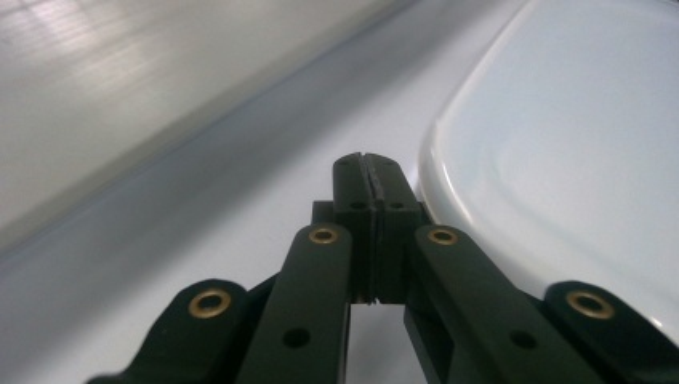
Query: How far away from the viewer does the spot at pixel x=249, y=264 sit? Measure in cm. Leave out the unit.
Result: 12.9
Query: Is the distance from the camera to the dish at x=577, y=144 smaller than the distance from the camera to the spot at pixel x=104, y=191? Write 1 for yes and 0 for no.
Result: 0
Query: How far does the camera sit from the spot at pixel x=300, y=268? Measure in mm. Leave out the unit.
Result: 69
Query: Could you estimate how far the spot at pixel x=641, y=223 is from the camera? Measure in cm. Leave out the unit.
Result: 14.0
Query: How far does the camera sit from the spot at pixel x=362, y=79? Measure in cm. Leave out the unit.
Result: 18.6
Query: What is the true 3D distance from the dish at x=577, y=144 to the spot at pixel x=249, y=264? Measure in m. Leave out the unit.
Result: 0.161
